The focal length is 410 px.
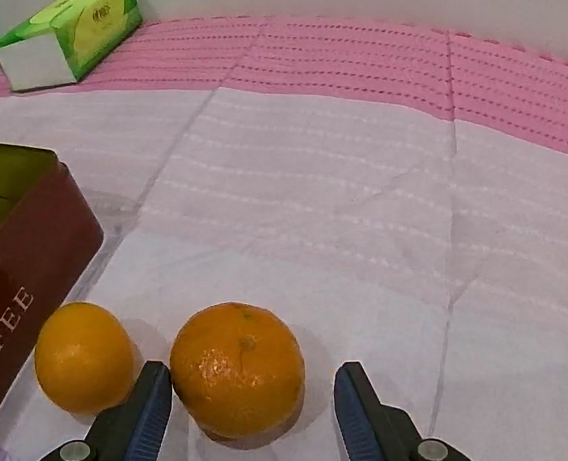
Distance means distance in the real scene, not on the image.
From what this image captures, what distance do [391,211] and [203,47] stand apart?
0.241 metres

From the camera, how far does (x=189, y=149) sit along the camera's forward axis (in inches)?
8.89

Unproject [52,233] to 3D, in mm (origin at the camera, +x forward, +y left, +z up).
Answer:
(154, 97, 0)

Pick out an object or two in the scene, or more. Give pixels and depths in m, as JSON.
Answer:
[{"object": "larger mandarin", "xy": [238, 372], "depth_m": 0.107}, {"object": "smaller mandarin", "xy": [84, 365], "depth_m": 0.114}, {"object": "cloth-covered tabletop", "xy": [389, 228], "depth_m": 0.177}]

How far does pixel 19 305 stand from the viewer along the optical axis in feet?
0.458

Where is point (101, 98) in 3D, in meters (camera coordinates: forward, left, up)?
(0.289, 0.140, 0.106)

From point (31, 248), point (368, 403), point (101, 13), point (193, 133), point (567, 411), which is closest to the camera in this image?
point (368, 403)

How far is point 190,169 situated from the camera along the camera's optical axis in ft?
0.701

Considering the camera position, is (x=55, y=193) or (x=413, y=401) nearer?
(x=413, y=401)

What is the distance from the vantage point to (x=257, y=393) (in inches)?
4.14

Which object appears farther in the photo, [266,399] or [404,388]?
[404,388]

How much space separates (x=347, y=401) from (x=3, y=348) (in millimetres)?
133

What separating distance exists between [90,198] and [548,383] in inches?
9.17

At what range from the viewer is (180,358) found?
0.112 metres

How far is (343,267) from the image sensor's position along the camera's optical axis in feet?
0.540

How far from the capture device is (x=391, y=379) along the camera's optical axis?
5.18 inches

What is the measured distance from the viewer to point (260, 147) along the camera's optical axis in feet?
0.727

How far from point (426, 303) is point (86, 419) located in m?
0.135
